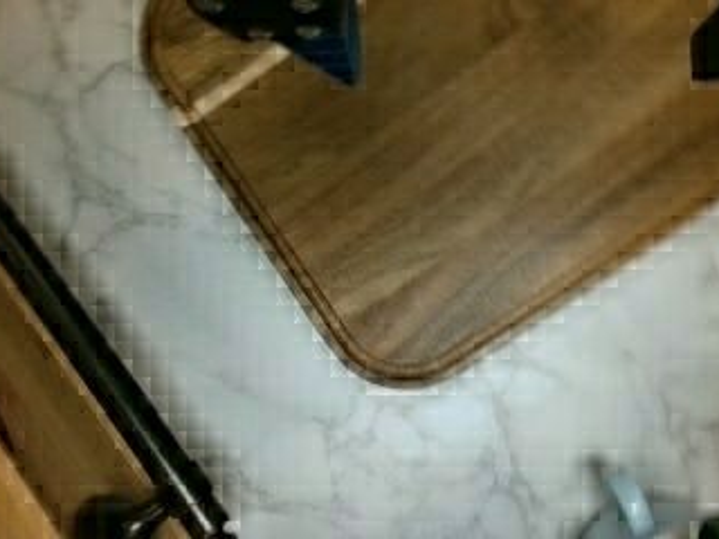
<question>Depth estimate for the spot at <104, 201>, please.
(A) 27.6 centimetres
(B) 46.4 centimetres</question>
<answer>(B) 46.4 centimetres</answer>
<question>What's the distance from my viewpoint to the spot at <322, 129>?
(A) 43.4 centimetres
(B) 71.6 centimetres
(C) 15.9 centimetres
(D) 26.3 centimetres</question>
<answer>(A) 43.4 centimetres</answer>
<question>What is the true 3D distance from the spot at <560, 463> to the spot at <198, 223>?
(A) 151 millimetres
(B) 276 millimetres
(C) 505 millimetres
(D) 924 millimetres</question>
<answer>(B) 276 millimetres</answer>
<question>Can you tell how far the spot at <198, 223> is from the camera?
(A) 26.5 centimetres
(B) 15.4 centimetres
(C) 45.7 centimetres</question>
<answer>(C) 45.7 centimetres</answer>
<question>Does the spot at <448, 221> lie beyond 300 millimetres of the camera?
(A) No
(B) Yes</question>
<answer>(B) Yes</answer>
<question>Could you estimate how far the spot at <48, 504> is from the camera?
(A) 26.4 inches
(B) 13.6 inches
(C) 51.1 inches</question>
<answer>(B) 13.6 inches</answer>
